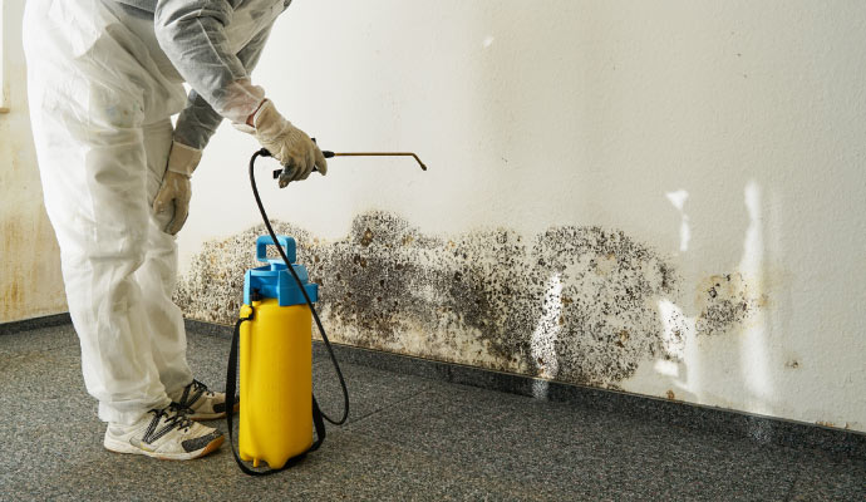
whats closer to the camera the black spray hose or point (472,60) the black spray hose
What's the camera's distance to the white glove at (177,186) in m? 2.21 meters
closest to cam between point (368,234) and the blue tank cap? the blue tank cap
Is point (286,414) out past 0.8 meters from the camera? yes
Can you measure the white sneaker at (163,436) to the black spray hose at (303,289) in m? 0.49 meters
Find the distance between point (802,358) and the camera. Answer in m. 2.06 meters
Give me the depth of the white sneaker at (163,436). Answer in m. 1.97 meters
Estimate the distance that separates the blue tank cap at (277,275) and point (368,234). Answer in m. 0.89 meters
